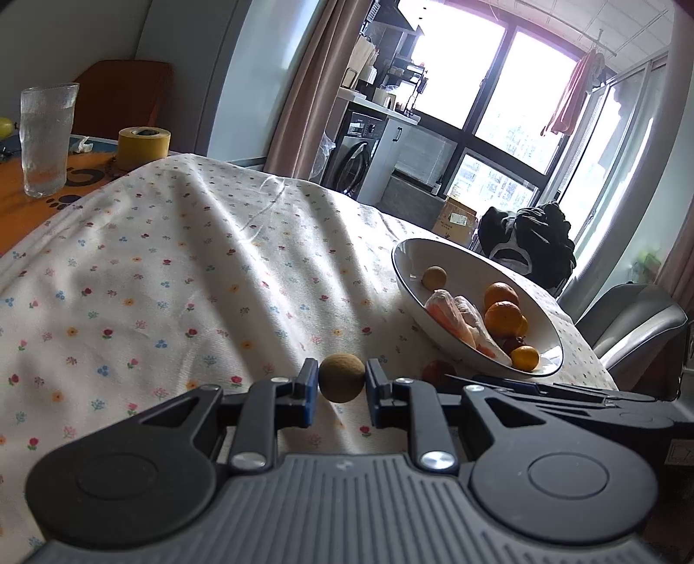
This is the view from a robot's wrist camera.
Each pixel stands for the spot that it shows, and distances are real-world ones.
How far does the spot at pixel 332,316 sit from the spot at pixel 361,114? Roughly is fine.

Around 1663 millimetres, point to point.

For the bowl at pixel 416,260 and the small round brown fruit at pixel 342,377, whose distance to the camera is larger?

It would be the bowl.

Give the 3D distance separating the spot at pixel 98,214 and the bowl at pixel 416,260. Roughly is fine.

Estimated: 328 millimetres.

From where the camera stands, is the spot at pixel 361,114 or the spot at pixel 150,403 closer?

The spot at pixel 150,403 is closer to the camera.

which one closer to camera, the spot at pixel 98,214 or the spot at pixel 217,71?

It's the spot at pixel 98,214.

Estimate, in the real 3D scene, the distance from the spot at pixel 279,152 to the small round brown fruit at pixel 342,377. Roughly is fine.

Roughly 1177 millimetres.

What's the depth to the spot at pixel 332,316? Roughly is fine.

About 254 millimetres.

Measure the spot at pixel 217,71 to the spot at pixel 577,356, straight line. Roughly is fine.

About 1053 millimetres apart.

